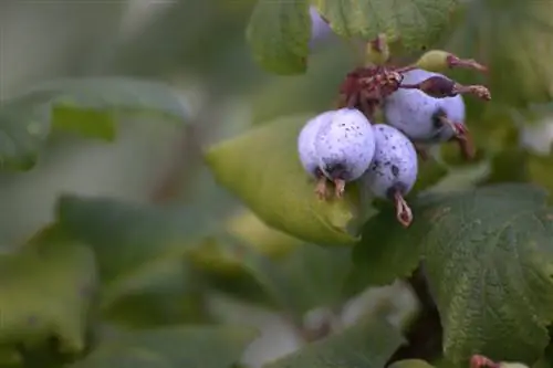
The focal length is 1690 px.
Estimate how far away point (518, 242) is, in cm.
23.2
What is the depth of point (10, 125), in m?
0.247
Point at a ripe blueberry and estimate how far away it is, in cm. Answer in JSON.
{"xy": [393, 169], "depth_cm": 22.6}
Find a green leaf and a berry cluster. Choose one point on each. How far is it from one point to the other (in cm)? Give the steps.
Green leaf: pixel (283, 185), depth: about 24.2 cm
Berry cluster: pixel (393, 139), depth: about 22.7 cm
Difference in the image plane: about 1.6 cm
Depth difference = 24.2 - 22.7 = 1.5 cm
Distance = sqrt(difference in the image plane^2 + depth difference^2) = sqrt(1.6^2 + 1.5^2) = 2.2 cm
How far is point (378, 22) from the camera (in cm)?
22.9
